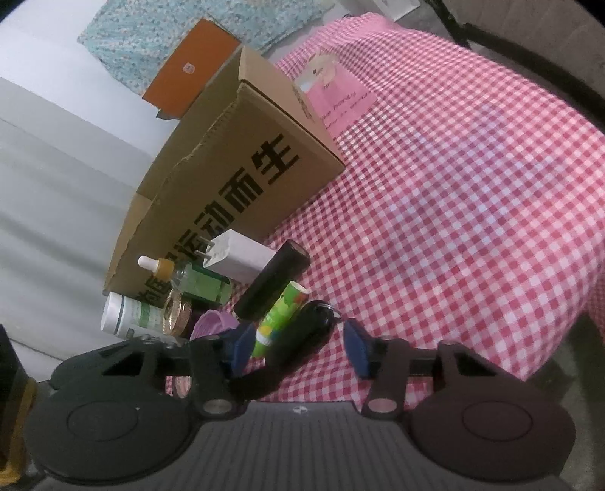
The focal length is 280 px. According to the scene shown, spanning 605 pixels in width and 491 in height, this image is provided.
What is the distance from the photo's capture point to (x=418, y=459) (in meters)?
0.040

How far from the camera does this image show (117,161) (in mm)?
1237

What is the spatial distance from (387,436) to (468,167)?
203mm

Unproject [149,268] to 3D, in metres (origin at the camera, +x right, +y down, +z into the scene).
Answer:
(-0.154, 0.011, 0.260)

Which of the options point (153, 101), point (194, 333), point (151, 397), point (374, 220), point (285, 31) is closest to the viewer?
point (151, 397)

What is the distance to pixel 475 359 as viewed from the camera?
0.073 metres

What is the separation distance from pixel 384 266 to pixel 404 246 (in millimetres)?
21

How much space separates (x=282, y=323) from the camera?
221 mm

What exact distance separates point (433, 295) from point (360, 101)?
250 mm

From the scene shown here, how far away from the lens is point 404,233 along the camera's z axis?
203mm

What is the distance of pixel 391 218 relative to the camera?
217mm

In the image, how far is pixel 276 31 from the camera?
1.298 meters

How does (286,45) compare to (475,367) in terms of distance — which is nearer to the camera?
(475,367)

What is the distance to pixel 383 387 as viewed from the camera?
0.217ft

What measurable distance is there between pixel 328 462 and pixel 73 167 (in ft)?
5.495

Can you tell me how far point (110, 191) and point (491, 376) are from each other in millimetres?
1640

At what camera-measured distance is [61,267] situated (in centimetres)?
92.4

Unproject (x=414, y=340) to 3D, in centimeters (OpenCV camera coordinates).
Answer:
(7.3, 5.3, 16.7)

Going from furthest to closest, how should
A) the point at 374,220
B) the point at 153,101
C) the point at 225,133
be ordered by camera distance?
the point at 153,101 > the point at 374,220 > the point at 225,133

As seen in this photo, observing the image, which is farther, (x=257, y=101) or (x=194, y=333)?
(x=194, y=333)

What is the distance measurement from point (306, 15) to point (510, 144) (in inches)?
67.82

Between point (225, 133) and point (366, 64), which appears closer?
point (225, 133)

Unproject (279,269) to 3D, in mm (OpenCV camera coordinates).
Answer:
(-17, 10, 236)
